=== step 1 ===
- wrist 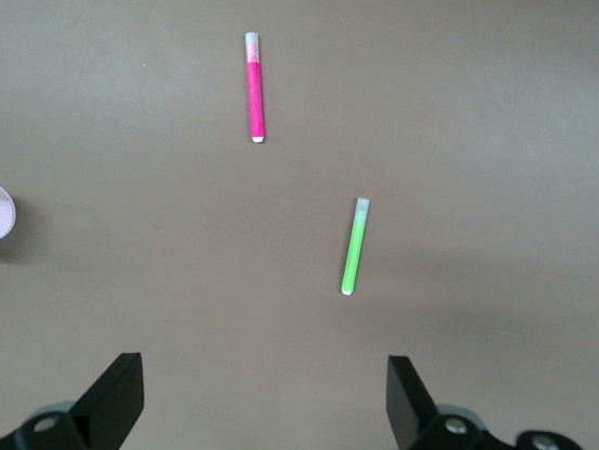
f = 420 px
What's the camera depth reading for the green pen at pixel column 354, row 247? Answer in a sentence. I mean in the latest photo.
By my estimate, the green pen at pixel column 354, row 247 is 22.0 inches from the camera.
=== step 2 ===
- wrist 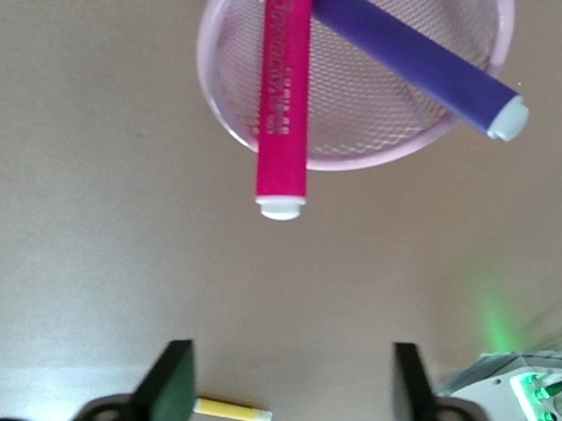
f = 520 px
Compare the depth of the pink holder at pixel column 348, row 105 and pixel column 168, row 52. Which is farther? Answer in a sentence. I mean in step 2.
Of the pink holder at pixel column 348, row 105 and pixel column 168, row 52, the camera is farther from pixel column 168, row 52.
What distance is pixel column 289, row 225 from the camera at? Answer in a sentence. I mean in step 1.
The z-distance from the camera to pixel column 289, row 225 is 22.1 inches.
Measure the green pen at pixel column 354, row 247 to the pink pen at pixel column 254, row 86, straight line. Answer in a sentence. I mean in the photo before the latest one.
The pink pen at pixel column 254, row 86 lies at a distance from the green pen at pixel column 354, row 247 of about 9.6 inches.
